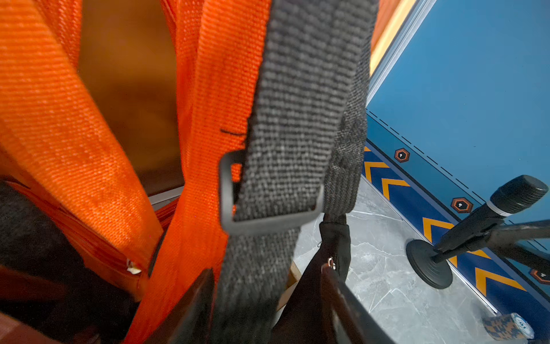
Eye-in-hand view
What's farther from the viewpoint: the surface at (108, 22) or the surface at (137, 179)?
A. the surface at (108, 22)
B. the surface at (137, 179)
A
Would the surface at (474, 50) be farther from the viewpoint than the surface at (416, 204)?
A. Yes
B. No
B
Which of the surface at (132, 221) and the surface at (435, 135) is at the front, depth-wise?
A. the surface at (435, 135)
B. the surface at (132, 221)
B
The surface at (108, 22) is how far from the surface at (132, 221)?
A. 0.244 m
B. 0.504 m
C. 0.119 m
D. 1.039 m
A
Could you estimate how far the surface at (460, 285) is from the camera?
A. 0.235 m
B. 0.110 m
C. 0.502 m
C
